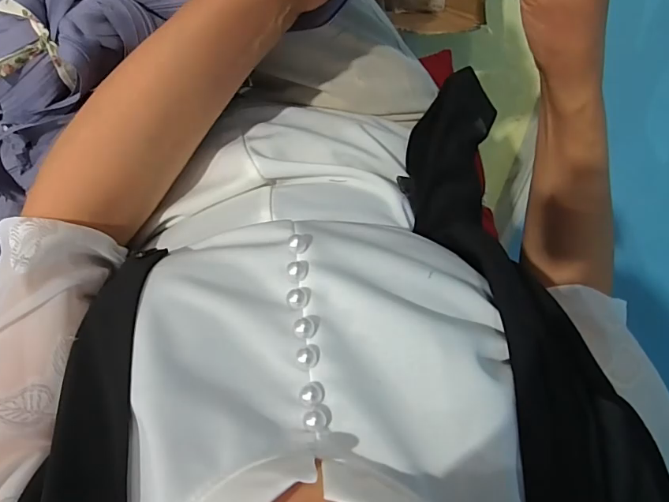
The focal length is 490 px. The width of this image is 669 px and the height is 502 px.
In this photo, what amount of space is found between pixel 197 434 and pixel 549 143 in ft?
0.96

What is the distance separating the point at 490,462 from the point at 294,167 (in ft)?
0.69

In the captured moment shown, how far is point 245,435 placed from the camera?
174 mm

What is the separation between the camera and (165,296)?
0.712ft

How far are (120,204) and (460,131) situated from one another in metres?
0.27

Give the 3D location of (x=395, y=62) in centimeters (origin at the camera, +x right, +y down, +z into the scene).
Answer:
(5.3, -15.1, 37.1)

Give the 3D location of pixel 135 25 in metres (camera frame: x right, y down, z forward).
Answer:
(-0.120, -0.143, 0.262)

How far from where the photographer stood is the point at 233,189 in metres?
0.31

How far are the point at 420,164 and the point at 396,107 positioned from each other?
0.196 ft

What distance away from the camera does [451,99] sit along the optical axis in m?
0.41

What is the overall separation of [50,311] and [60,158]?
0.10 m

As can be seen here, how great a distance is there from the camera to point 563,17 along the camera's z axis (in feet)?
0.75

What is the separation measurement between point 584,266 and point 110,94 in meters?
0.35

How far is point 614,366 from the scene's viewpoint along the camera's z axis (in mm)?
274

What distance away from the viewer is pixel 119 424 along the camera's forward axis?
0.573 ft

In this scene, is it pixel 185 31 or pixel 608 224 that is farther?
pixel 608 224

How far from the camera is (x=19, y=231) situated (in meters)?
0.24

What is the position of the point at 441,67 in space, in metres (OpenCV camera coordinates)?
(0.123, -0.199, 0.502)

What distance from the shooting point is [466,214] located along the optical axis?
363mm
